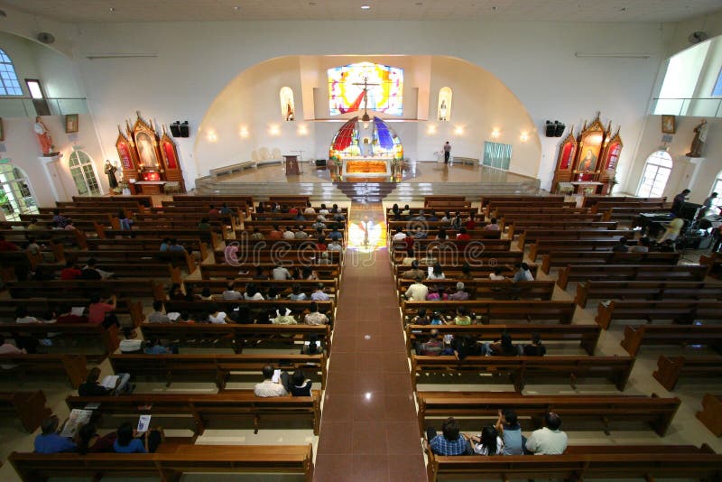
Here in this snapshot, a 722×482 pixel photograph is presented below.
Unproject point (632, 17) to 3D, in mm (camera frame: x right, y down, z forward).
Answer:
(9908, -8160, 12805)

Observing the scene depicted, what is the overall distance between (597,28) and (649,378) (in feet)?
47.1

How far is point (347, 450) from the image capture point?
4012mm

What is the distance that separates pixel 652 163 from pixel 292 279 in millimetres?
16342

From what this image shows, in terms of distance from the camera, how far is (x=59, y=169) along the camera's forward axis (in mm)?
13938

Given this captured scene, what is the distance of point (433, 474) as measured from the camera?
3467mm

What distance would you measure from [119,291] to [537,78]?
16112 millimetres

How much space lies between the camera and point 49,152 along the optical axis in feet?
43.8

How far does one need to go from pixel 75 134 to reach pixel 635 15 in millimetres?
22129

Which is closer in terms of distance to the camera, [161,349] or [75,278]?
[161,349]

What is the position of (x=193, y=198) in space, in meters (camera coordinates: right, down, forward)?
(-5.94, -1.52, 12.43)

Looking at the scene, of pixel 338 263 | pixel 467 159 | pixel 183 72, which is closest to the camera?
pixel 338 263

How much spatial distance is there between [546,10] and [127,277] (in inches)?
594

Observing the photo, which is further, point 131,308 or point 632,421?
point 131,308

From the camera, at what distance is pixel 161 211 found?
11516 mm

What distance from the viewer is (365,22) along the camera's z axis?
45.3 feet

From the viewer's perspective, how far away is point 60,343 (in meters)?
5.82

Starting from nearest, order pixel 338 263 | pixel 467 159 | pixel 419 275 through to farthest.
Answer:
pixel 419 275, pixel 338 263, pixel 467 159

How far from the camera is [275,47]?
14125mm

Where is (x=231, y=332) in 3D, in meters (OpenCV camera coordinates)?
(-1.98, 1.40, 5.36)

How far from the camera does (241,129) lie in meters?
17.8

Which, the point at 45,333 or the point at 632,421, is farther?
the point at 45,333

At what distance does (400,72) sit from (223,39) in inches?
333
